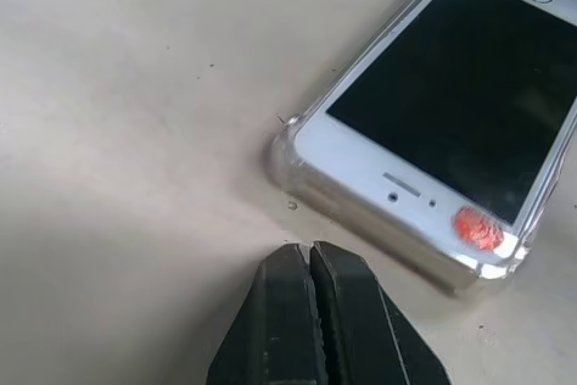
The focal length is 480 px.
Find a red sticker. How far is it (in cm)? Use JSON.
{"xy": [479, 230], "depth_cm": 10.1}
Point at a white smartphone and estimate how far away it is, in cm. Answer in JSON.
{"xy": [430, 150], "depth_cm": 11.1}
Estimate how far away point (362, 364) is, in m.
0.06
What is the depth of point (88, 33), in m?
0.12
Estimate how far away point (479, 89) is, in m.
0.12
